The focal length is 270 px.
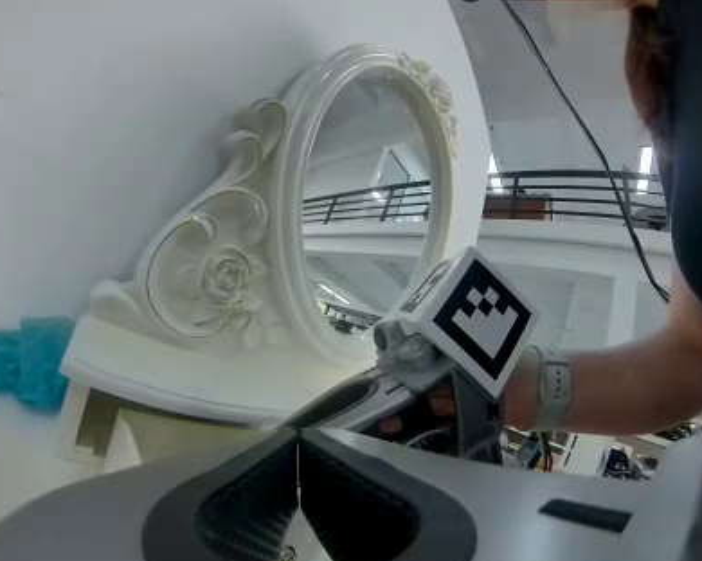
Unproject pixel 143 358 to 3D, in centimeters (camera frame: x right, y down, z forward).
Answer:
(-16.6, 6.3, 17.3)

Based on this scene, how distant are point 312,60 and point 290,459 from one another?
0.54 m

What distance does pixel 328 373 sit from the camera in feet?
1.46

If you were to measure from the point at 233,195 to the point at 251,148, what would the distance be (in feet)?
0.20

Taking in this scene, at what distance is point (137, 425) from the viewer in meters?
0.14

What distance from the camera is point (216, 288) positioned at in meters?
0.27

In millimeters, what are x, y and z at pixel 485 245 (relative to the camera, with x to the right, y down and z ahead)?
(1397, -368, 2801)

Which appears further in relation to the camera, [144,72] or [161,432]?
[144,72]

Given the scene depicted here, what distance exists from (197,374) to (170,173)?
23.0 cm

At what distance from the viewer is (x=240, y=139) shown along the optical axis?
27.8 cm

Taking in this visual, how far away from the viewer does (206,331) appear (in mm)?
274

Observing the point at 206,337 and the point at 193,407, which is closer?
the point at 193,407

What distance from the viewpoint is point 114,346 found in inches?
6.29

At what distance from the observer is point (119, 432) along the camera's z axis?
121 millimetres

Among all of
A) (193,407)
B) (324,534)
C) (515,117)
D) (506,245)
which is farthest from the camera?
(515,117)

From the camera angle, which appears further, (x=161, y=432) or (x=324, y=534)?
(x=161, y=432)

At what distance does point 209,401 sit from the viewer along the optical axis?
0.16 m

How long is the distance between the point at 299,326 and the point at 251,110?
11.50 inches

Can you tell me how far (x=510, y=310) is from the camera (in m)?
0.15

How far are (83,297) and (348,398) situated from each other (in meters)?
0.28

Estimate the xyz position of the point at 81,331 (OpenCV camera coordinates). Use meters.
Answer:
(-0.211, 0.039, 0.148)

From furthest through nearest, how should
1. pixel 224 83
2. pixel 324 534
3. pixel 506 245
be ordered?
pixel 506 245, pixel 224 83, pixel 324 534

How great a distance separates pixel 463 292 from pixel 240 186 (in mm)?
259
